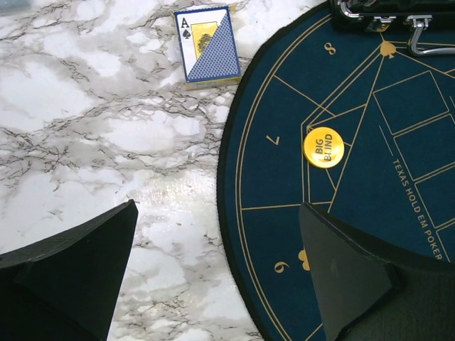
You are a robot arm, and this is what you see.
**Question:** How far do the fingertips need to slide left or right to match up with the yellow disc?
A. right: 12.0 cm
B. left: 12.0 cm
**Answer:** A

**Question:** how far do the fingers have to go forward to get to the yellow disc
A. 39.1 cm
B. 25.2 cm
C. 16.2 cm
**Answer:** C

